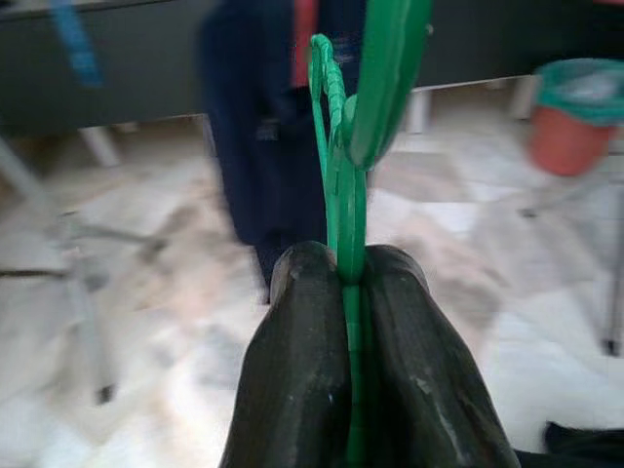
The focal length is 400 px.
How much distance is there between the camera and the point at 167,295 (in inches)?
39.42

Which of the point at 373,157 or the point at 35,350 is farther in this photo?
the point at 35,350

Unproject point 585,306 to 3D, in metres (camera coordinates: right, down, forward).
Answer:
(0.608, 0.164, 0.886)

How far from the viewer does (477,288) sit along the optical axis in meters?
0.940

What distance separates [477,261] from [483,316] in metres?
0.155

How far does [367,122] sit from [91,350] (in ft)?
3.042

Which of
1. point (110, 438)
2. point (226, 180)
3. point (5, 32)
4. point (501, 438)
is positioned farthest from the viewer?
point (5, 32)

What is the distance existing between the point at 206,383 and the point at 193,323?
157 millimetres

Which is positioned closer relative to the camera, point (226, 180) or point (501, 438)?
point (501, 438)

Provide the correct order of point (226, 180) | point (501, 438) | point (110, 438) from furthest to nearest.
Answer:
1. point (110, 438)
2. point (226, 180)
3. point (501, 438)

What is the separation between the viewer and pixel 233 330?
0.921 m

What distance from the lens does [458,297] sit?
36.52 inches

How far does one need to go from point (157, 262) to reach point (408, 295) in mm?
1116

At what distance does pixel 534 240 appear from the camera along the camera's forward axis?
1.017m

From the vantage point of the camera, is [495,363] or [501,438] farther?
[495,363]

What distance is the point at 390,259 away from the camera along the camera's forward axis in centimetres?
7.8

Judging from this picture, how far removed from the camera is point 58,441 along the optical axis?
79.8cm

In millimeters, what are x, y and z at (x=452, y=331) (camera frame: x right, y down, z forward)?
(23, 16, 65)

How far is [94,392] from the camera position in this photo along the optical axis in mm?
850

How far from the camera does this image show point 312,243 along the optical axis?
0.086 metres

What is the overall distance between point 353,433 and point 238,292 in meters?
0.952

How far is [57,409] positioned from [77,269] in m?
0.317

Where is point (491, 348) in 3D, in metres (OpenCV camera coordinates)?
(0.378, 0.247, 0.846)
